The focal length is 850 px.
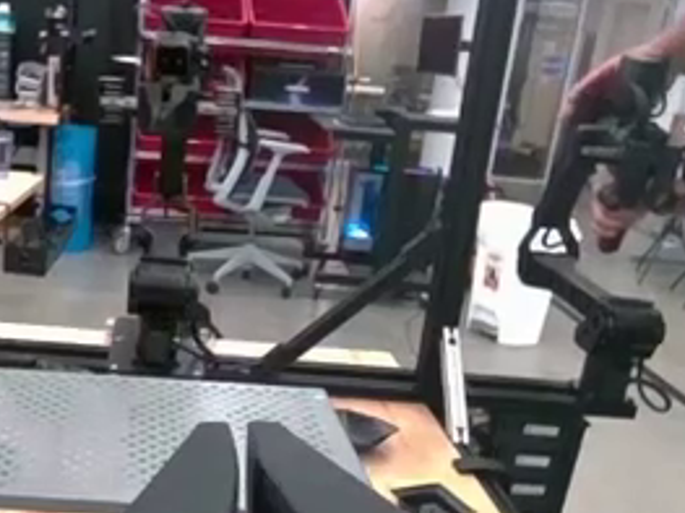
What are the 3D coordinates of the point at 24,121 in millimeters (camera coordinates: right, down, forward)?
(-1526, -660, 3906)

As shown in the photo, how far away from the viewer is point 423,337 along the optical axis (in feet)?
3.772

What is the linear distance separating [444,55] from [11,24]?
226.7 centimetres

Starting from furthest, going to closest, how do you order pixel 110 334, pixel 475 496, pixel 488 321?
pixel 488 321 > pixel 110 334 > pixel 475 496

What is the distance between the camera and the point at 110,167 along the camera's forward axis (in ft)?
14.013

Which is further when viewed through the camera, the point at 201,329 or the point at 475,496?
the point at 201,329

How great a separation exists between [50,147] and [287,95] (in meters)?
1.279

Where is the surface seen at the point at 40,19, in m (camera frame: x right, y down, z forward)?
(-1.639, -1.296, 4.453)

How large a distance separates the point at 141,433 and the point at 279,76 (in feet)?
13.471

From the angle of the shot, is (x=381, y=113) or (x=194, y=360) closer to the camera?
(x=194, y=360)

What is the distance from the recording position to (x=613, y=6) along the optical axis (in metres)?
5.446

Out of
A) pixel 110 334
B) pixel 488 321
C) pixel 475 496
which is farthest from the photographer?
pixel 488 321

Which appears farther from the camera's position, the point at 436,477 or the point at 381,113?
the point at 381,113

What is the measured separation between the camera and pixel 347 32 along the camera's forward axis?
183.50 inches

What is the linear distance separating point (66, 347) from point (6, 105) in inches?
138.28

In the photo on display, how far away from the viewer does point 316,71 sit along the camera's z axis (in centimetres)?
463.6

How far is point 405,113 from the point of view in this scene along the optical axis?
4356mm

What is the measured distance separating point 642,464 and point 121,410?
9.339 ft

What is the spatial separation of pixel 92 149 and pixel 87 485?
12.480ft

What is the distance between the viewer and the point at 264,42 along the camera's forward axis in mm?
4520

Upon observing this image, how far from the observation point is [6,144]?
264.4 cm

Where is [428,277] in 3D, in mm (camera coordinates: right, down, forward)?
(113, 31, 1233)

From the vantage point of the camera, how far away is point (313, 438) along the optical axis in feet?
2.295
